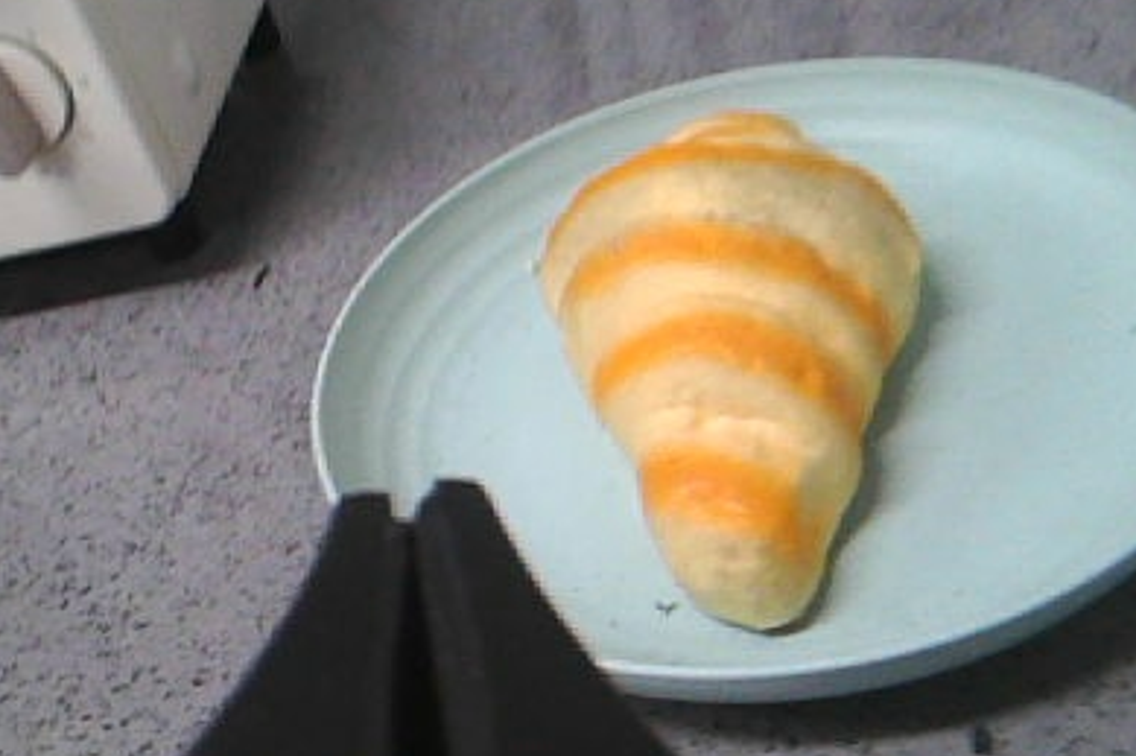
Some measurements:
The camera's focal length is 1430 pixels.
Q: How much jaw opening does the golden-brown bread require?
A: about 7.3 centimeters
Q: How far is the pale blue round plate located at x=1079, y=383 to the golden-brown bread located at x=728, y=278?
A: about 7.5 centimeters
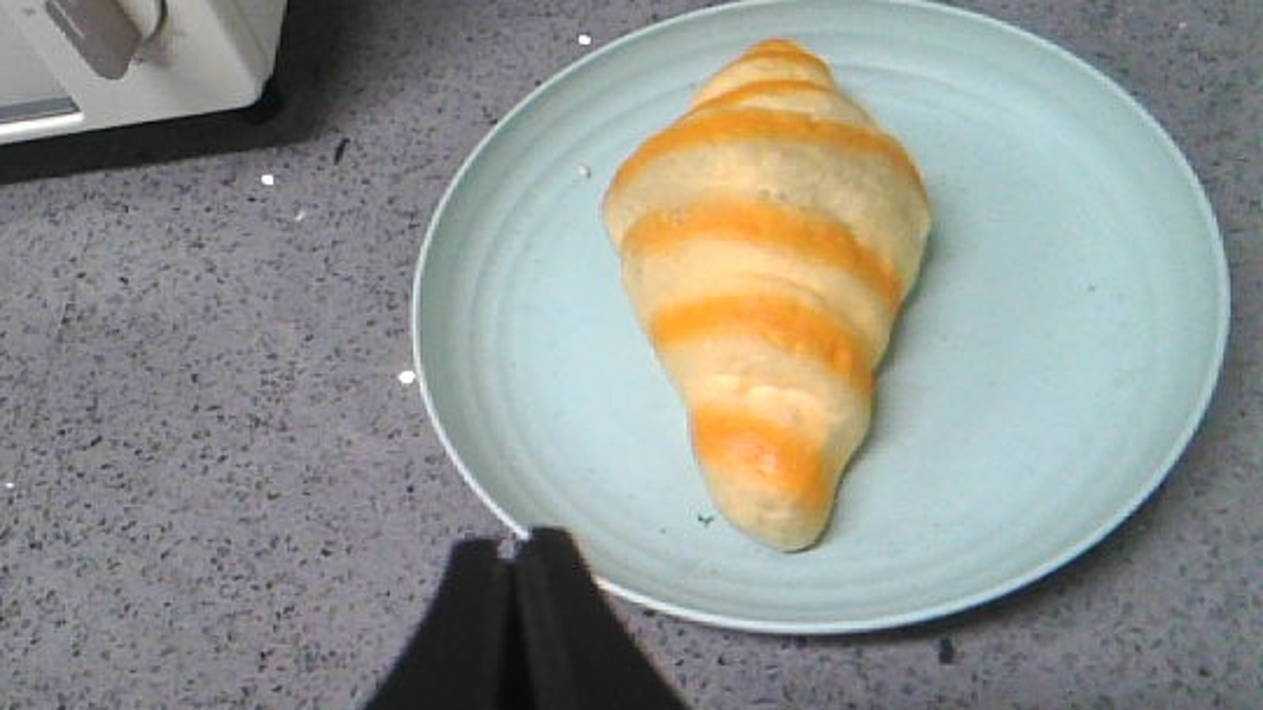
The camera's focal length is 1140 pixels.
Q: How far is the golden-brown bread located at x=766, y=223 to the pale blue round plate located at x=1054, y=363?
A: about 8.1 centimeters
